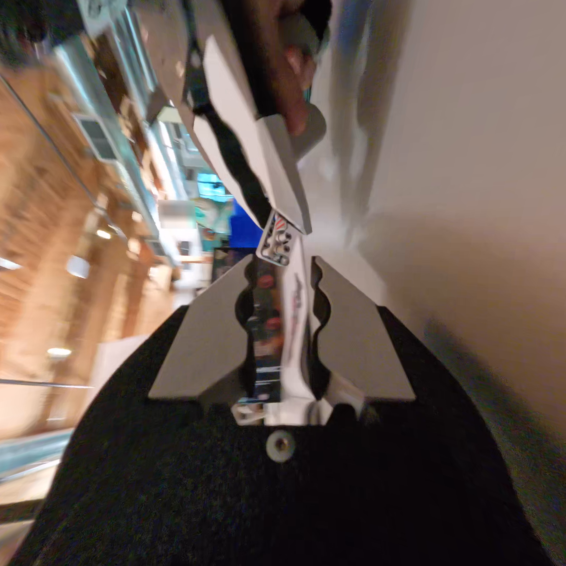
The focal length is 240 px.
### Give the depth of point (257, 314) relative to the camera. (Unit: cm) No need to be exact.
about 45 centimeters

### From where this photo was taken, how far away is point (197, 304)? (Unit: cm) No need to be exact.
about 10 centimeters

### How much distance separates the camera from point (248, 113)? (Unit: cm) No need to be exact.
about 11 centimeters

